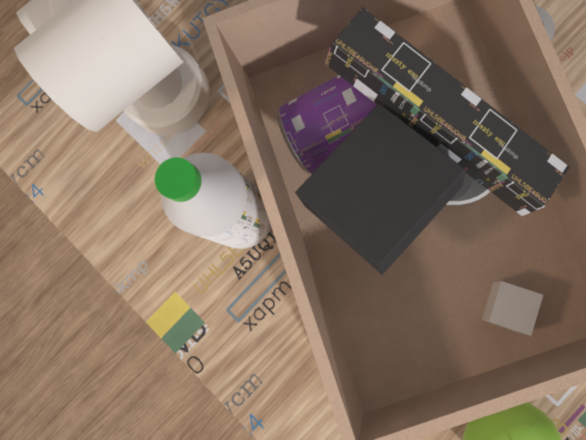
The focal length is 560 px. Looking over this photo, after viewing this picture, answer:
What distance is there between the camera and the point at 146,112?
0.573 m

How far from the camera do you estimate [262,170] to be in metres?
0.455

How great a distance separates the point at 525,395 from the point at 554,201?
0.206 m

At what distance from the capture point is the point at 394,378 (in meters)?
0.527

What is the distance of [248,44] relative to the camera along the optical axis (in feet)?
1.735

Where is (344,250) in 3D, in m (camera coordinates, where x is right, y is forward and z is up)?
(0.051, 0.552, -0.031)

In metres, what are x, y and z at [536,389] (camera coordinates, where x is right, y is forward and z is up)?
(0.179, 0.397, -0.125)

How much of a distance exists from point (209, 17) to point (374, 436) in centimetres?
36.9

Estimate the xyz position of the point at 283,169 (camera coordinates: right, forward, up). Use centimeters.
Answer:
(-0.9, 57.4, 5.2)

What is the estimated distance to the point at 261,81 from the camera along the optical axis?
1.941ft

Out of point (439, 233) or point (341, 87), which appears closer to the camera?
point (341, 87)

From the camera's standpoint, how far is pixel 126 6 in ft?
1.089

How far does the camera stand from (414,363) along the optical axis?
0.526 meters

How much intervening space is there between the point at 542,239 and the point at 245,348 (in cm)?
31.0

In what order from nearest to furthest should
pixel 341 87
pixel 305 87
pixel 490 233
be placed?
pixel 341 87, pixel 490 233, pixel 305 87

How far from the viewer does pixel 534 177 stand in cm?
42.3

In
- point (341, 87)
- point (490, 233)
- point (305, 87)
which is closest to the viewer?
point (341, 87)

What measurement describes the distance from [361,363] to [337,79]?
0.881 ft

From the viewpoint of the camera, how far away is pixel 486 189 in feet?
1.537

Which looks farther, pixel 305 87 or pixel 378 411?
pixel 305 87

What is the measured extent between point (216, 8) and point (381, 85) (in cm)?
27.1

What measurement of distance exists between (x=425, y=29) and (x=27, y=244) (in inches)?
45.88
